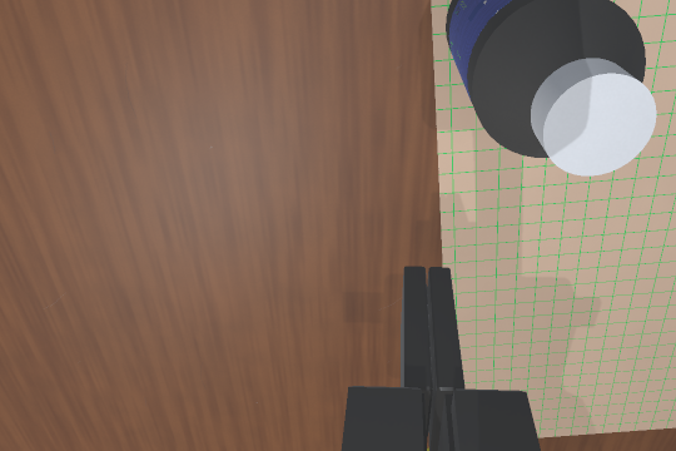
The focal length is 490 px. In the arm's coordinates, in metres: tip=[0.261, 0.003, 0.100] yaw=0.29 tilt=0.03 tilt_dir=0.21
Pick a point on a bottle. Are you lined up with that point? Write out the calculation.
Bottle: at (551, 68)
Where the gripper would land: (406, 115)
Offset right in the picture ≈ 0.035 m
Offset up in the picture ≈ 0.058 m
Picture right, in the arm's axes = (cos(yaw), sin(yaw)) = (cos(0.29), sin(0.29)) = (0.958, 0.286)
Picture up, in the arm's axes = (-sin(yaw), cos(yaw)) = (-0.286, 0.958)
Move = offset right · picture right + offset up · picture up = 0.035 · (0.958, 0.286) + 0.058 · (-0.286, 0.958) = (0.017, 0.066) m
New position = tip + move = (0.261, 0.003) + (0.017, 0.066) = (0.278, 0.069) m
Distance to move = √(0.017² + 0.066²) = 0.068 m
Lined up (within 0.02 m)? 0.068 ≥ 0.02, so no
